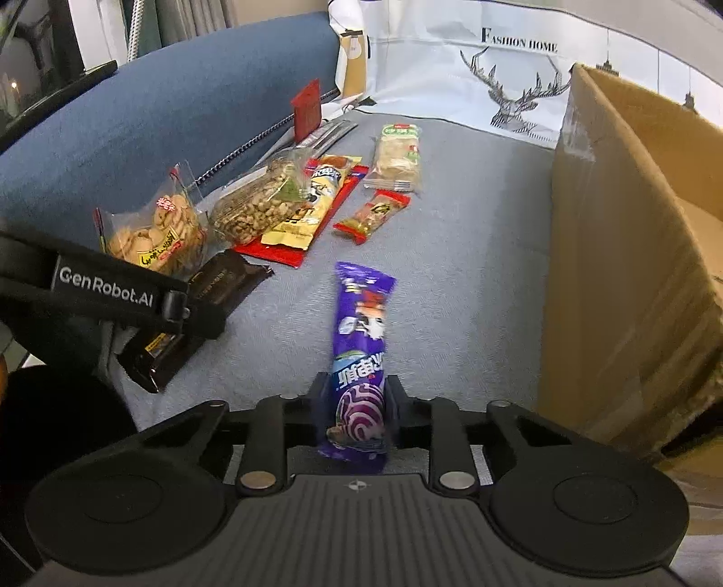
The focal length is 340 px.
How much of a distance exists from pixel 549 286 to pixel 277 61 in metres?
0.367

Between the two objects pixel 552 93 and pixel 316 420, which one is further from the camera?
pixel 552 93

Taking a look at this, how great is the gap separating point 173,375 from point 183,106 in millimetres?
220

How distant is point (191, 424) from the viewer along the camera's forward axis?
7.8 cm

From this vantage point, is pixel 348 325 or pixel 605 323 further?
pixel 348 325

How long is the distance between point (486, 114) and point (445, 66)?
0.116 m

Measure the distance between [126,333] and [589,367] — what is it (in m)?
0.270

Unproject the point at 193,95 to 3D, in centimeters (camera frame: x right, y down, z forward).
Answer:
(-14.7, -18.3, 23.0)

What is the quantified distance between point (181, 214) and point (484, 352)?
0.668ft

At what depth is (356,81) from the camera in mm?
438

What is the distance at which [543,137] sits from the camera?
359mm

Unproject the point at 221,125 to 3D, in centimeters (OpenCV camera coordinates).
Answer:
(-13.2, -17.0, 27.2)

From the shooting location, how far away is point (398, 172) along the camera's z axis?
27.2 centimetres

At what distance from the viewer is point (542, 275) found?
21.6 cm

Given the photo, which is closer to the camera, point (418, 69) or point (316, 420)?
point (316, 420)

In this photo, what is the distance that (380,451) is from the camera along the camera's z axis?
0.400 feet

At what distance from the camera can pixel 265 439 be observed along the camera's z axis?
0.232ft

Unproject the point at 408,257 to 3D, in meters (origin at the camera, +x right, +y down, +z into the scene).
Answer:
(0.034, -0.031, 0.233)

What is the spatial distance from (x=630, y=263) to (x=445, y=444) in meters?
0.081

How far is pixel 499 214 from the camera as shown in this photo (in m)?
0.261

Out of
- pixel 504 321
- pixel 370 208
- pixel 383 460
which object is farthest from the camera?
pixel 370 208

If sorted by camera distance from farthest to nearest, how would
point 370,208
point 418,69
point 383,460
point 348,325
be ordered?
point 418,69, point 370,208, point 348,325, point 383,460

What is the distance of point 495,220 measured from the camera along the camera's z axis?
10.11 inches
